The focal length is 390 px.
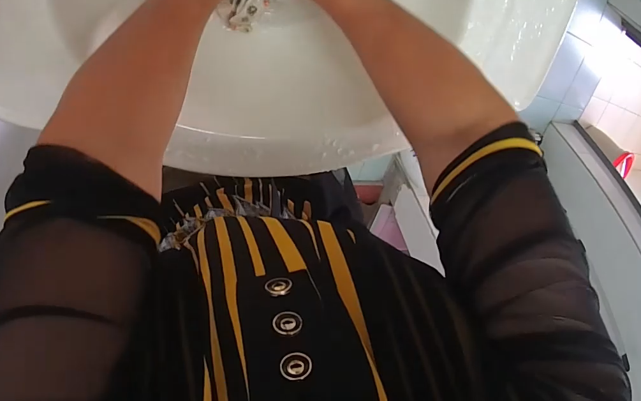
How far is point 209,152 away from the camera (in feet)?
1.268

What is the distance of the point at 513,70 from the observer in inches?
16.99

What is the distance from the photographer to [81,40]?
0.933ft

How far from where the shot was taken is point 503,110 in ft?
0.821

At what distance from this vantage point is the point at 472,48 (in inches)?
15.46

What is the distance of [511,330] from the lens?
184 millimetres
